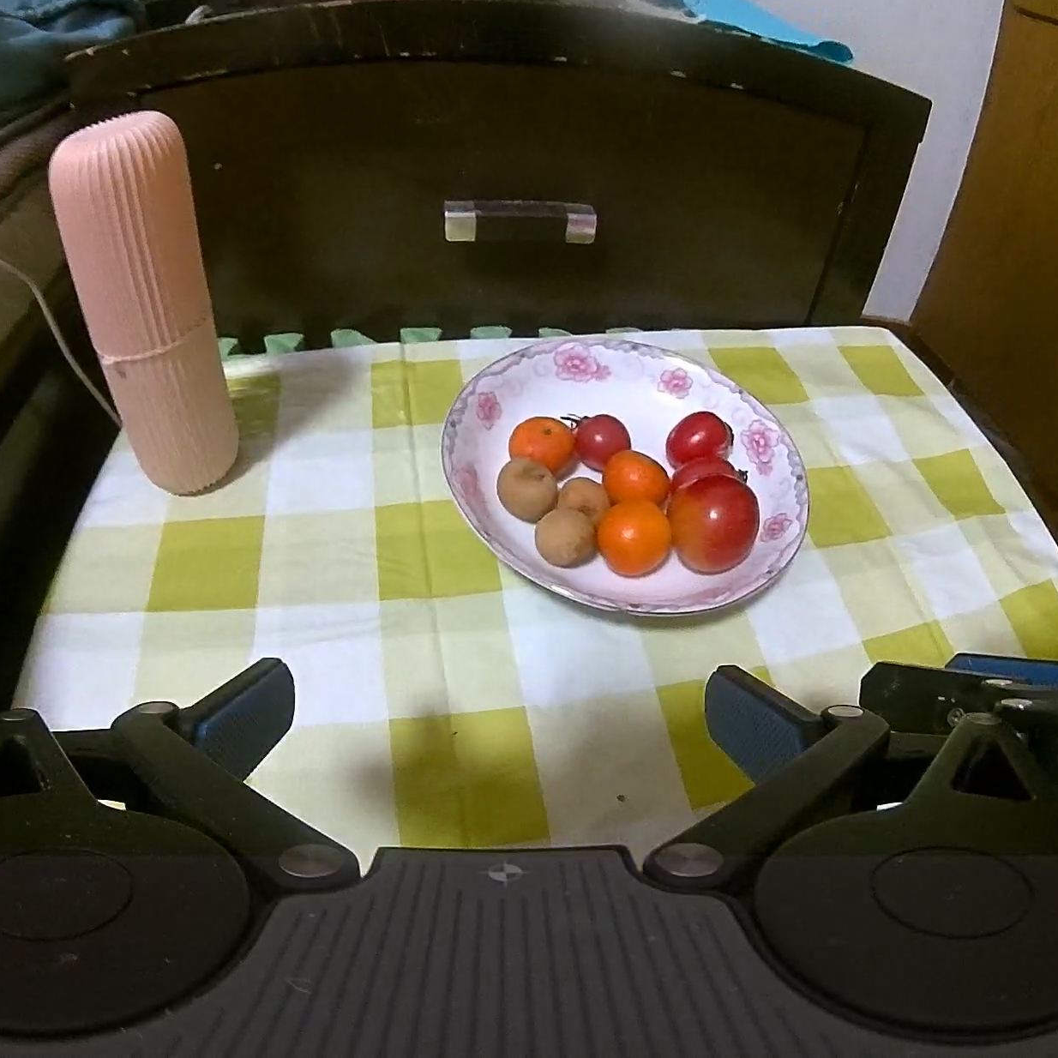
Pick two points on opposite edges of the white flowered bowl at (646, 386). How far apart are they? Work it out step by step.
Physical size ≈ 17.9 cm
Opposite edges: (449, 413), (802, 541)
Size in the image = √((802 - 449)² + (541 - 413)²) = 375 px
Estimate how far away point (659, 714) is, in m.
0.251
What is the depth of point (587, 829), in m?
0.219
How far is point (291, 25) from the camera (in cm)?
25.0
